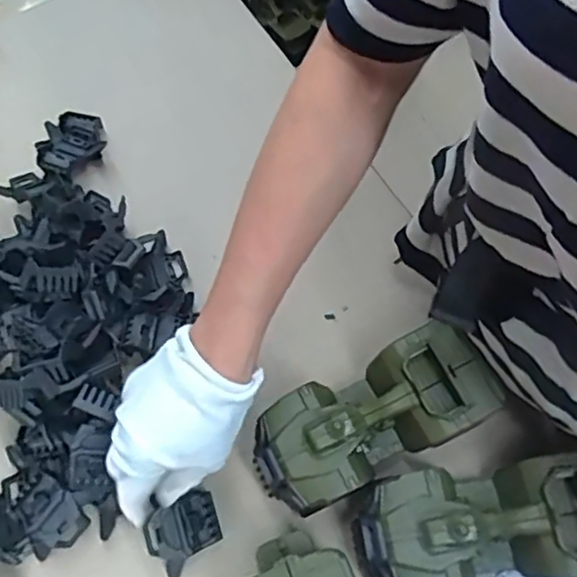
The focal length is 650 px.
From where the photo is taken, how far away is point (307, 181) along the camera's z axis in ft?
1.290

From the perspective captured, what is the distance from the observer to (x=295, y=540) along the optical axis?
0.484 metres

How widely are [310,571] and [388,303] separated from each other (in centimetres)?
23.0

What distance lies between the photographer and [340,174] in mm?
402

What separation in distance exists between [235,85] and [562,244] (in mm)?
715

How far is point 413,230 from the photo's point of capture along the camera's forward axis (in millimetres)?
504

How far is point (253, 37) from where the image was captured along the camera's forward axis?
91.5 centimetres

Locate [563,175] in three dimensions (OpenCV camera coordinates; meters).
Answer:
(0.112, -0.047, 0.265)

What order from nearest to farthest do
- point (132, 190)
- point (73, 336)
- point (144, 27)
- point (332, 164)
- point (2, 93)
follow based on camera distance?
1. point (332, 164)
2. point (73, 336)
3. point (2, 93)
4. point (144, 27)
5. point (132, 190)

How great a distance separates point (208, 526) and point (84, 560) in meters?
0.098

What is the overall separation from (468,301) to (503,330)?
0.028 m

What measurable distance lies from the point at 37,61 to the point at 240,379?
50.5 centimetres

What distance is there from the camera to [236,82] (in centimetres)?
92.3

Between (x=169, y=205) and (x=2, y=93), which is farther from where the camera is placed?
(x=169, y=205)

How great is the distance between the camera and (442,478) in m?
0.466

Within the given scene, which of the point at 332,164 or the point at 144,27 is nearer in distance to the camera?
the point at 332,164

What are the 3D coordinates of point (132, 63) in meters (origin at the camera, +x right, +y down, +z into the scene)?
(-0.201, -0.290, 0.809)

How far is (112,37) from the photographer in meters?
0.773

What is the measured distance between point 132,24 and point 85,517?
57.4 centimetres

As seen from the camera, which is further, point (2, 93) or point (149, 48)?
point (149, 48)

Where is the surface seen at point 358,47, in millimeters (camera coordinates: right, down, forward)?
(41, -141, 371)

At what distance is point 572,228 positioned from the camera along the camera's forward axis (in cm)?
28.1

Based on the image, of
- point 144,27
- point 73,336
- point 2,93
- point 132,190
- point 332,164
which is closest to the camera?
point 332,164
